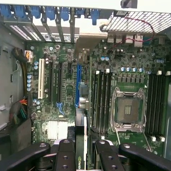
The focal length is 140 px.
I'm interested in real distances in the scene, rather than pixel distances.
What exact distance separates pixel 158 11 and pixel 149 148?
291mm

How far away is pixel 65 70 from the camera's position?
0.311 metres

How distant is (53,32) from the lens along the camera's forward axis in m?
0.241

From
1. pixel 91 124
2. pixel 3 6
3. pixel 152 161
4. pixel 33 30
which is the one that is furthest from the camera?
pixel 91 124

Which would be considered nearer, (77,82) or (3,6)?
(3,6)

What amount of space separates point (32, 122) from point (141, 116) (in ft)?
0.816

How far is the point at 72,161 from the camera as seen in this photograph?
79 mm

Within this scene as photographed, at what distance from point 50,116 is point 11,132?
0.369 ft

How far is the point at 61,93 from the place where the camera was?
30.7 centimetres

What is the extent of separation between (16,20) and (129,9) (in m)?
0.153

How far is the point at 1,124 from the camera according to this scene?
0.214 meters

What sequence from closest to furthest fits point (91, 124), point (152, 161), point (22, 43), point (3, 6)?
point (152, 161), point (3, 6), point (22, 43), point (91, 124)

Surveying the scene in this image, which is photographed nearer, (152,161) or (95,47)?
(152,161)

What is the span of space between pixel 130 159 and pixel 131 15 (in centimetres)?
18.0

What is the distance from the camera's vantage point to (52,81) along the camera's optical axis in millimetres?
307

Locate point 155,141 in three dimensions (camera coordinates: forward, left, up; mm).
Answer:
(336, -162, -132)

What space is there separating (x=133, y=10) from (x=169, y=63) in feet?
0.702

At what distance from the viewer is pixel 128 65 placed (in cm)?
32.3

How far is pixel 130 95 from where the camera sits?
32.3cm

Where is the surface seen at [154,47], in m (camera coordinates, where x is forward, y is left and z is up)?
(0.327, -0.156, 0.086)

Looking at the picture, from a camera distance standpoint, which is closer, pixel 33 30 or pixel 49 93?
pixel 33 30

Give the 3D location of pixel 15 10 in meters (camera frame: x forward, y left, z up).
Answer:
(0.181, 0.094, 0.100)

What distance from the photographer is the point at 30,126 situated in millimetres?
287
